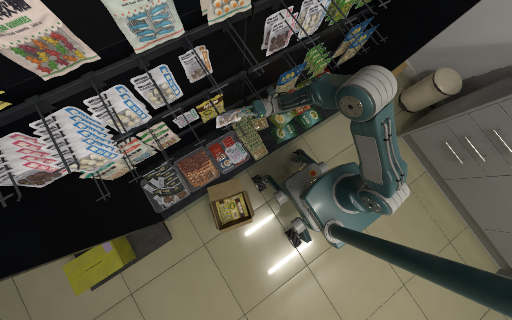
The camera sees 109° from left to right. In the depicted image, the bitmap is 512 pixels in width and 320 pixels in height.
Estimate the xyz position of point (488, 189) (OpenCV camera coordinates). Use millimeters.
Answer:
(1717, 218, 1355)

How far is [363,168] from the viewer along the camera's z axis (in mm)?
539

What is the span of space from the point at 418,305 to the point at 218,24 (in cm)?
241.1

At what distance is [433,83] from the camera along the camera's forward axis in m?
1.54

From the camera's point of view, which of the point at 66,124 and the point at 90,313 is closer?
the point at 66,124

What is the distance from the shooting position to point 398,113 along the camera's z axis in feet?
6.08

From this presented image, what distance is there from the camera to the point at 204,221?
148.7 cm

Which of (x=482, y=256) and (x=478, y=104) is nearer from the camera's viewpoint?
(x=478, y=104)

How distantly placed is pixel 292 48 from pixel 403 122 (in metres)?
1.54

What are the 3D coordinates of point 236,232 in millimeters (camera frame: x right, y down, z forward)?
(-159, 591, 1495)

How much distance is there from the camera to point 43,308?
1.28 m

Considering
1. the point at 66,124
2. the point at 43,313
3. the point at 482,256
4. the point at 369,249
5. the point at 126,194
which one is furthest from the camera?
the point at 482,256

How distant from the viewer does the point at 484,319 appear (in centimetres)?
156.2

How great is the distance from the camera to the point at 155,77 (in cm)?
58.2

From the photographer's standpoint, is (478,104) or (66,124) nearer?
(66,124)

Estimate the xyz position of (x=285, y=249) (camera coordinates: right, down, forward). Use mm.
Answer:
(243, 736, 1508)

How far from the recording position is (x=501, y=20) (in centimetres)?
126.9

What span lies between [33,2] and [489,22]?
2.40 metres

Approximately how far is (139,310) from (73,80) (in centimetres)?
157.8

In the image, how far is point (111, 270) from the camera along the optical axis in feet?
3.84

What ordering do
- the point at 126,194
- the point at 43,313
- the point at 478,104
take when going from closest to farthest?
the point at 126,194 → the point at 478,104 → the point at 43,313

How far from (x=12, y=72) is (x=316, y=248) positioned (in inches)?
71.47

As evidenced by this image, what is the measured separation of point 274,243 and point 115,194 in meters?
1.16
